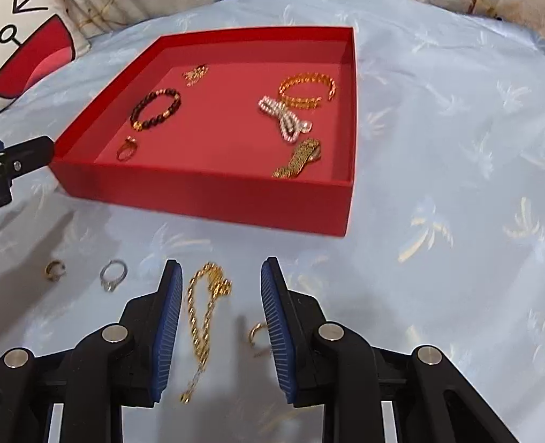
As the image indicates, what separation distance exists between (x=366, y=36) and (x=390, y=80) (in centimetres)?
7.3

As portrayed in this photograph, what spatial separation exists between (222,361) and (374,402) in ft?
0.406

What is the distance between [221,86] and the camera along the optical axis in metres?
0.342

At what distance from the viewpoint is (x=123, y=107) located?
1.033 feet

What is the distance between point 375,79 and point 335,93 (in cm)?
5.2

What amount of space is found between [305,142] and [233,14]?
289mm

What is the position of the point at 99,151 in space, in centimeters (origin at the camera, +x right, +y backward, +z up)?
(-16.9, -29.0, 6.8)

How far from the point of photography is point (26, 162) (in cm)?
14.5

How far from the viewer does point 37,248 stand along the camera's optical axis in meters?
0.222

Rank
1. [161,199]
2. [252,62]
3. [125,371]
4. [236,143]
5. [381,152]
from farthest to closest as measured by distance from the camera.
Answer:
[252,62]
[236,143]
[381,152]
[161,199]
[125,371]

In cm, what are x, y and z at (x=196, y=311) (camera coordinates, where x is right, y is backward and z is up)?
(-4.3, -18.8, -5.4)

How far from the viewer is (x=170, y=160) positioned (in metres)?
0.275

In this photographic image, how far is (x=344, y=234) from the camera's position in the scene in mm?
211

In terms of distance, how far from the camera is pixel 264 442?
138mm

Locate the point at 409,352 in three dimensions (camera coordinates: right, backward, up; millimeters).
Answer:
(77, -161, -72)

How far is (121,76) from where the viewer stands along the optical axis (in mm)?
302

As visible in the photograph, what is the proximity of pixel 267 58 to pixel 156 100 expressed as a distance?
141 mm

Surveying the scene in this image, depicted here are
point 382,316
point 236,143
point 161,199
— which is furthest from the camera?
point 236,143

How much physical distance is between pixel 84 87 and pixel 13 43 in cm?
19.1

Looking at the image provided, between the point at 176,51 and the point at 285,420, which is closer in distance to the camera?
the point at 285,420

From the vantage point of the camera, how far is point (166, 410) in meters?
0.150

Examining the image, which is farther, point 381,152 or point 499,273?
point 381,152

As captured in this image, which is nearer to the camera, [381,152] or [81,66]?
[381,152]
